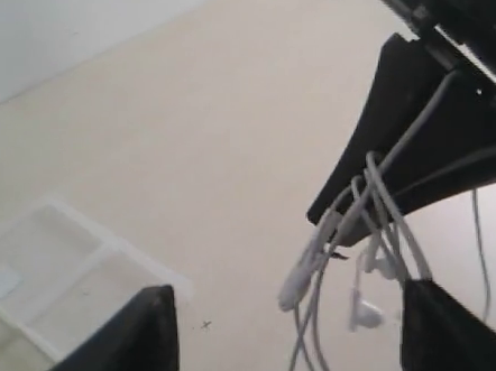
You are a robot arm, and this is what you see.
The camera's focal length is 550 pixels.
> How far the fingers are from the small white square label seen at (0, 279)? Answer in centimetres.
Around 44.5 centimetres to the small white square label seen at (0, 279).
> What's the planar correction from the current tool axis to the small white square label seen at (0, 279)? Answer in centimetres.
To line the gripper up with the small white square label seen at (0, 279) in its own frame, it should move 24.6 centimetres to the left and 18.3 centimetres down.
